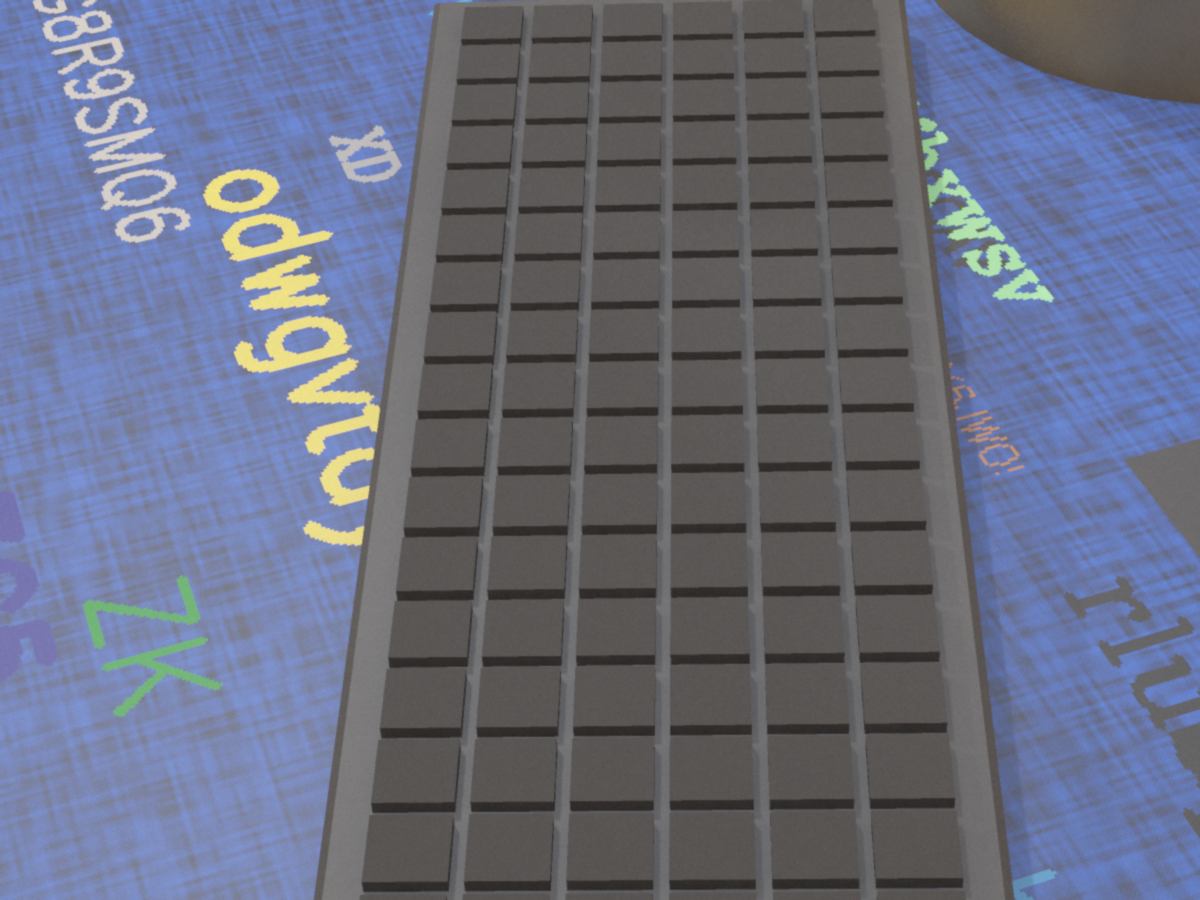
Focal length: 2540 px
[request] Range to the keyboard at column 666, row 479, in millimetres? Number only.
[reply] 553
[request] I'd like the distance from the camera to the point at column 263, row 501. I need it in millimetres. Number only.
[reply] 574
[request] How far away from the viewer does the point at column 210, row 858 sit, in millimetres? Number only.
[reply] 497
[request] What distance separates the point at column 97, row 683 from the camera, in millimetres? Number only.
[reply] 534
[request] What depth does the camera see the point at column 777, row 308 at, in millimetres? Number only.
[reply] 591
